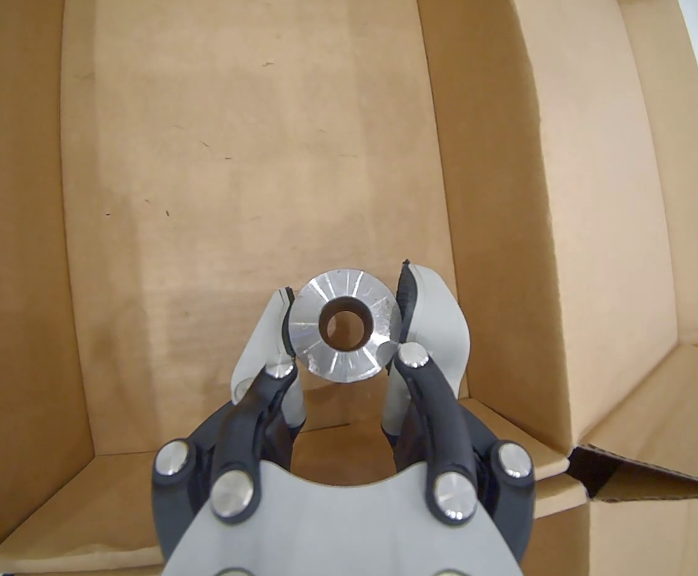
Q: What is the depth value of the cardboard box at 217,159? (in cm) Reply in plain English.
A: Maybe 15.6 centimetres.
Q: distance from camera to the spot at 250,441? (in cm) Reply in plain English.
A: Around 6.9 centimetres.
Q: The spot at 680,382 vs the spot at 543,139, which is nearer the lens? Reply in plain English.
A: The spot at 543,139 is in front.
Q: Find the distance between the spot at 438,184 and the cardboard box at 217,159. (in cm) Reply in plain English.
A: I get 12.2 centimetres.
